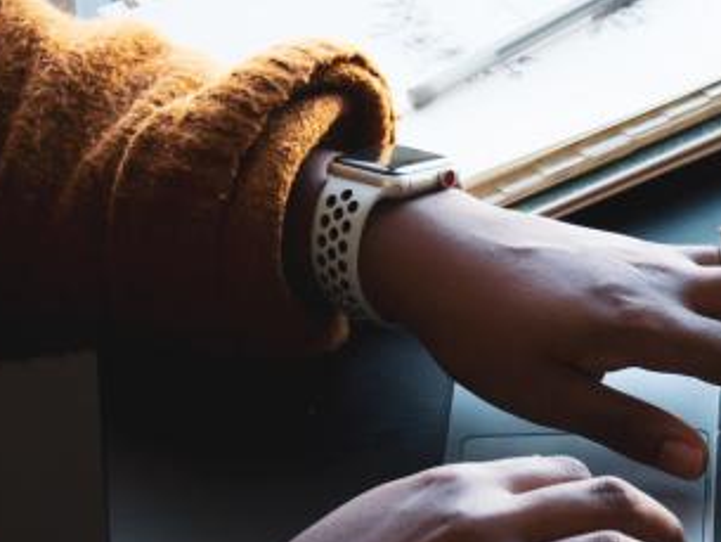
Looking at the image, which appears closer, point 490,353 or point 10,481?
point 490,353

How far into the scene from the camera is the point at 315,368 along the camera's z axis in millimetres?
877

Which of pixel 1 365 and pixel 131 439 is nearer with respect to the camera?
pixel 131 439

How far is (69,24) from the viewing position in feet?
3.14

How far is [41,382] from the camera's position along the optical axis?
54.5 inches

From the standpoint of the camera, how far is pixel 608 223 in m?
0.91

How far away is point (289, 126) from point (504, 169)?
3.7 inches

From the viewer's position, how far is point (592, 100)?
36.7 inches

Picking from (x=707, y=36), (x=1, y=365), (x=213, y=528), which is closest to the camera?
(x=213, y=528)

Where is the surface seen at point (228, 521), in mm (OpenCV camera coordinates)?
(-49, 93, 805)

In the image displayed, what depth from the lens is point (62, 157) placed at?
3.00ft

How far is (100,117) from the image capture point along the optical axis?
0.91m

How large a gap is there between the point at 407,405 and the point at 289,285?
0.23 feet

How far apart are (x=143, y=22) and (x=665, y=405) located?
0.31 metres

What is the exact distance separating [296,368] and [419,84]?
15cm

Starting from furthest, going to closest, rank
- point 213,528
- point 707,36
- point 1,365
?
1. point 1,365
2. point 707,36
3. point 213,528

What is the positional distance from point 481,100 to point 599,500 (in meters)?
0.28

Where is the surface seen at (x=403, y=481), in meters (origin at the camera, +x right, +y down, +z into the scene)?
(0.01, 0.07, 0.76)

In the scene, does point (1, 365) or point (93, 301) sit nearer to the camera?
point (93, 301)

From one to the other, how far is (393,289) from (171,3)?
0.81 feet

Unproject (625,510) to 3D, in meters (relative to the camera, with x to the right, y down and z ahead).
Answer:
(0.09, 0.08, 0.72)

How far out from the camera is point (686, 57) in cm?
94

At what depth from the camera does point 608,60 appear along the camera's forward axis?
953mm
